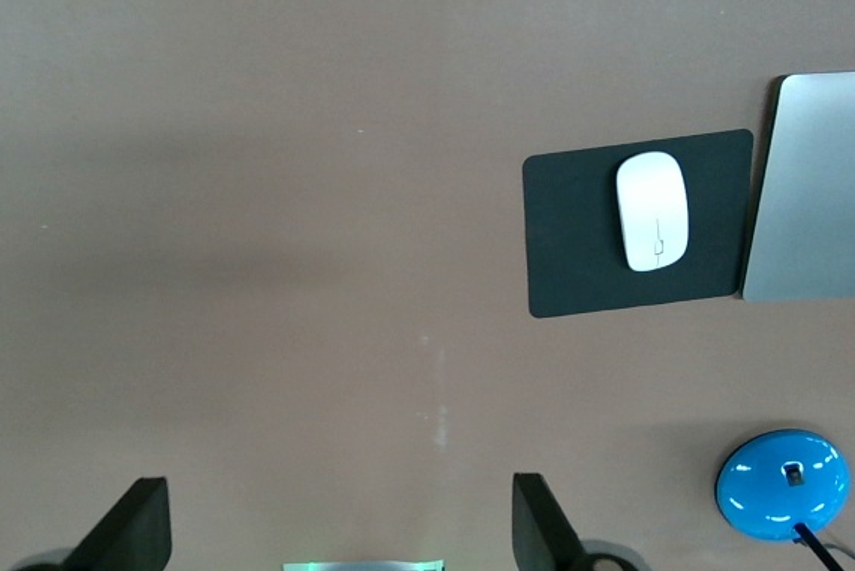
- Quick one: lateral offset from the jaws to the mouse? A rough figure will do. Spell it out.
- twenty-five centimetres right
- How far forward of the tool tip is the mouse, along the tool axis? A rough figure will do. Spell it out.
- thirty-six centimetres
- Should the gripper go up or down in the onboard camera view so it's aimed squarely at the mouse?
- up
